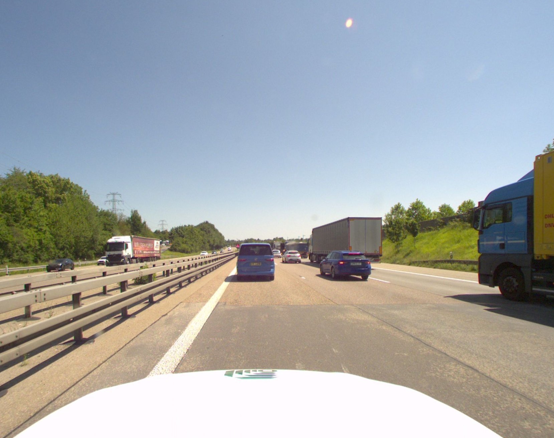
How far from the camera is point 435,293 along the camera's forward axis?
37.4 feet

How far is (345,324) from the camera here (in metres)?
6.57

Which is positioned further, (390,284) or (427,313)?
(390,284)

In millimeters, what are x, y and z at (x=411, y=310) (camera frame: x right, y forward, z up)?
(3243, 8114, -2236)

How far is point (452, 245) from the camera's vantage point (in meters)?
33.3

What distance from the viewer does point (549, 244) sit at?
29.4 ft

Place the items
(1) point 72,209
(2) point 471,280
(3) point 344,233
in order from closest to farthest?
(2) point 471,280 < (3) point 344,233 < (1) point 72,209

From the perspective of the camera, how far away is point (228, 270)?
23.4m

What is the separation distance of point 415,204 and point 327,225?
51.1 meters

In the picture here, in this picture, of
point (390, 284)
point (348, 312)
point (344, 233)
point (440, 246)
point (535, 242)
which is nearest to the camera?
point (348, 312)

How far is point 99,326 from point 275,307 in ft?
13.8

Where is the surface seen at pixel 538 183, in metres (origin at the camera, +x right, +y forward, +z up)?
(6.93, 9.55, 0.90)

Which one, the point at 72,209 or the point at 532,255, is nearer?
the point at 532,255

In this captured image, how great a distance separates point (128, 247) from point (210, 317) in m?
36.9

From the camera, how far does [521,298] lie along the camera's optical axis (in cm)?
976

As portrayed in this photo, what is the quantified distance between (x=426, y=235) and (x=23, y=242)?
56.2m

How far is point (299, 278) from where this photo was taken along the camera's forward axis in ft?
56.0

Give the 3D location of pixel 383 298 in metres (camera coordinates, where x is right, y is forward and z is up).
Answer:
(3.21, 10.13, -2.43)

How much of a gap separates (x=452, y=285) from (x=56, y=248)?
5981 centimetres

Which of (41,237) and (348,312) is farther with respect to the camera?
(41,237)

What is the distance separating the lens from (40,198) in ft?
200

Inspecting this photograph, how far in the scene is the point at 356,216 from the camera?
989 inches

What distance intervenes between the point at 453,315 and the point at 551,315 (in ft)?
7.11
